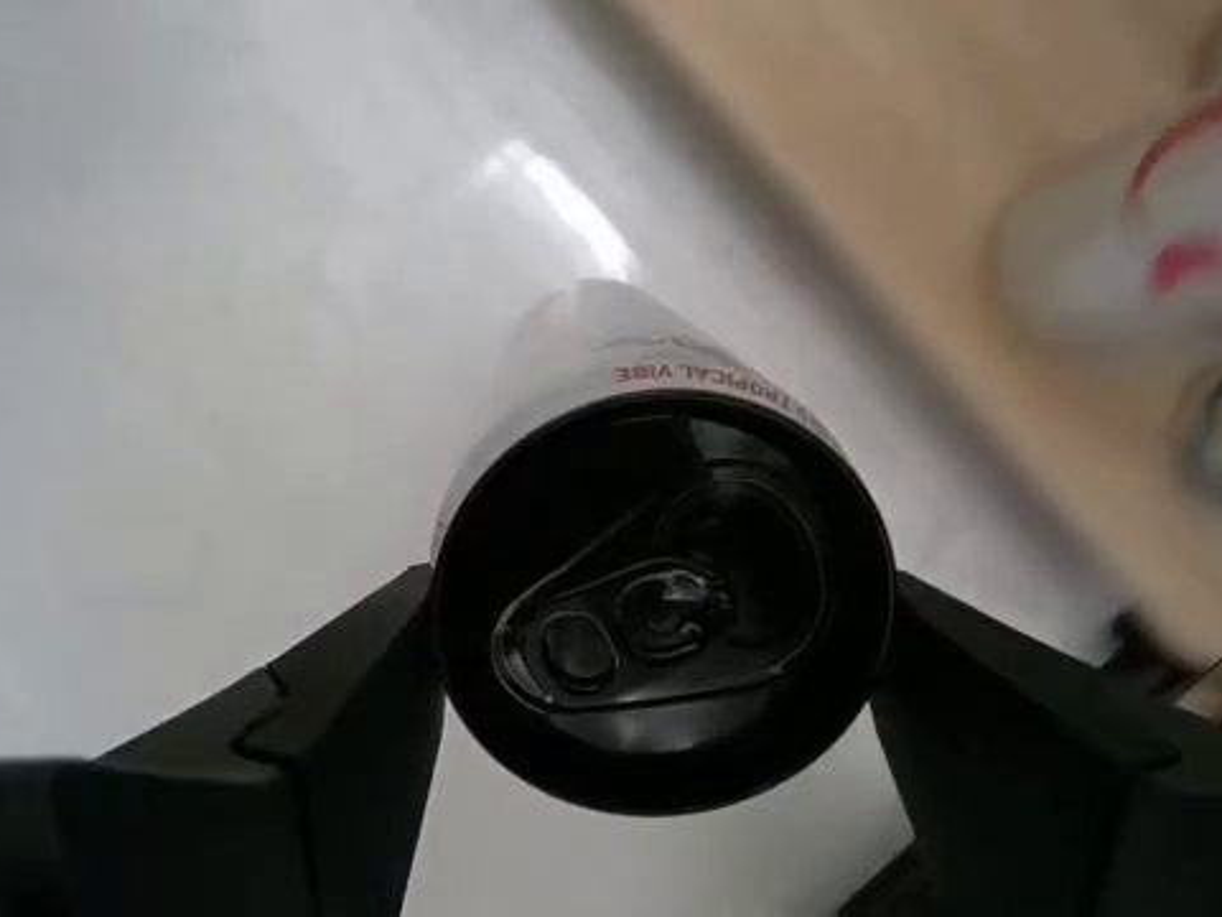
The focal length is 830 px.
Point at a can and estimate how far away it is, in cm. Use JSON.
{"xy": [663, 587], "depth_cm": 9.6}
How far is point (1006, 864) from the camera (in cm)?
7.4
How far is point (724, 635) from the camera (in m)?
0.097
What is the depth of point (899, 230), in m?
0.276
